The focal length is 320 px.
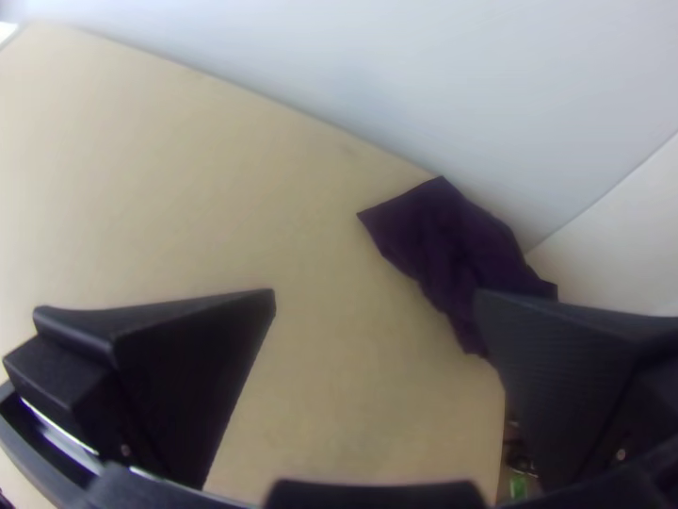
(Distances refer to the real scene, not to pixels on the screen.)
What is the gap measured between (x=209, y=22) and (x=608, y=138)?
860 millimetres

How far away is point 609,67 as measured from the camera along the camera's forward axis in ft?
1.16

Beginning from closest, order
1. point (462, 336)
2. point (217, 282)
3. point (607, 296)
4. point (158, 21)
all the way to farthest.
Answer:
point (217, 282) → point (462, 336) → point (158, 21) → point (607, 296)

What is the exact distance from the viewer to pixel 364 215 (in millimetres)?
437

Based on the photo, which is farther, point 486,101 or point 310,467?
point 486,101

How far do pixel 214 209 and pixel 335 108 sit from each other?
0.35 metres

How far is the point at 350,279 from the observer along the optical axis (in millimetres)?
400

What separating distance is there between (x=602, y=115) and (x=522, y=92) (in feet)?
0.64

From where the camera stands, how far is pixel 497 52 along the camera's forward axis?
418 mm

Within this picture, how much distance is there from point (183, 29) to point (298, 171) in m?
0.43

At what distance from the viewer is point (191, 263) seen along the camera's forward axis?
1.103ft

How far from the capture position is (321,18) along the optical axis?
44.0 centimetres

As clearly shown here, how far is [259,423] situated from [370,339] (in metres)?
0.16

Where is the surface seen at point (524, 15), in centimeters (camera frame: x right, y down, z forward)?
(28.9, -37.7, 34.5)

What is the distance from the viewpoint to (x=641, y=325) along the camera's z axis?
0.133 ft

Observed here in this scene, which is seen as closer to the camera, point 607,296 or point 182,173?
point 182,173

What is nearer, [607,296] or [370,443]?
[370,443]

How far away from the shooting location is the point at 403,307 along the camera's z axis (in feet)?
1.34

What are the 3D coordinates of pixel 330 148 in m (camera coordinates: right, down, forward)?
(-0.016, -0.165, 0.488)

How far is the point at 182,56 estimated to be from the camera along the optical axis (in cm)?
53.5

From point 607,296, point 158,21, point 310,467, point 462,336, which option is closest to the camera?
point 310,467

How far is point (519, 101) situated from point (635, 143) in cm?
32.3

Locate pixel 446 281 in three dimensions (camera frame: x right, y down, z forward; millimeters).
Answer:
(138, 37, 401)
